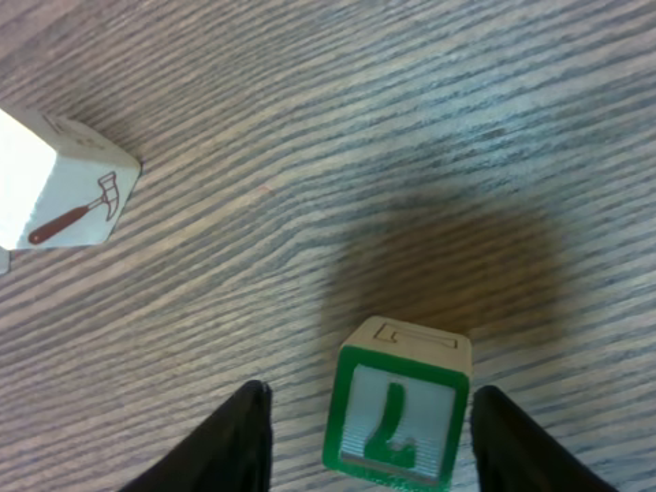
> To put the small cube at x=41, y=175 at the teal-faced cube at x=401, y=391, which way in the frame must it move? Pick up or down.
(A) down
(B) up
A
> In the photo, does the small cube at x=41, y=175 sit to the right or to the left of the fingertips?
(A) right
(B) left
B
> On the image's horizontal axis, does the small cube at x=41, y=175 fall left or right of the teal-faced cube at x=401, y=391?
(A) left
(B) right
A
